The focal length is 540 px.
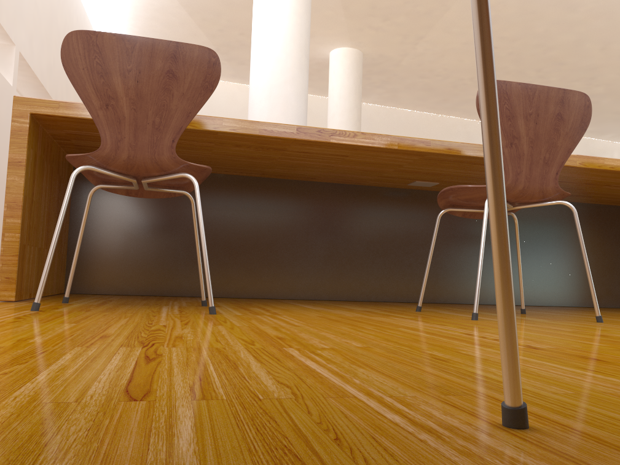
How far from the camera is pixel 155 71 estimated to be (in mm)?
1375

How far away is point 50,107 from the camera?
1.64m

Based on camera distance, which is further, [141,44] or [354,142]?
[354,142]

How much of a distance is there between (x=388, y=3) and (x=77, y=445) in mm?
6138

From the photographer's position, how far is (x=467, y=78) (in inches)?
298

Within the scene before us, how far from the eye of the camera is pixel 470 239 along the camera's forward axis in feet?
9.03

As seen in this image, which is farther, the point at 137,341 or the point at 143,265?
the point at 143,265

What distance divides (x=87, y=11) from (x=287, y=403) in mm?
6896

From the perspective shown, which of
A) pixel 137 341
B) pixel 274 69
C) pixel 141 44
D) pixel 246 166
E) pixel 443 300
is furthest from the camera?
pixel 274 69

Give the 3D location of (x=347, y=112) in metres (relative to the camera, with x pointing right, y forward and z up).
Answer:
(0.46, 6.73, 1.49)

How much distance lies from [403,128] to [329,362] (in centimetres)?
851

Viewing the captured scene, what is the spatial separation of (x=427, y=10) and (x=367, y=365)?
19.8ft

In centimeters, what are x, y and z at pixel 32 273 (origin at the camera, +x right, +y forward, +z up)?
(-89, 176, -13)

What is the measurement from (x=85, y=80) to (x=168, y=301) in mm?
871

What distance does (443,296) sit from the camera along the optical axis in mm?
2693

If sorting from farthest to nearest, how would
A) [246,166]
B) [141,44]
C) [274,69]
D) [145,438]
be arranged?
1. [274,69]
2. [246,166]
3. [141,44]
4. [145,438]

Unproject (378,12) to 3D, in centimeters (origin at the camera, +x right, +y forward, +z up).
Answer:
(75, 597, 241)

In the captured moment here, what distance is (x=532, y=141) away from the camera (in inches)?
63.0

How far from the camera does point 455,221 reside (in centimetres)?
274

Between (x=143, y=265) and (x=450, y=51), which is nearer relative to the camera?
(x=143, y=265)

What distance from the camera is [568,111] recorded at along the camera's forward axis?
163cm

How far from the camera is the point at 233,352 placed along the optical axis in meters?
0.68

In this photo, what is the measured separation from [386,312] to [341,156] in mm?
646
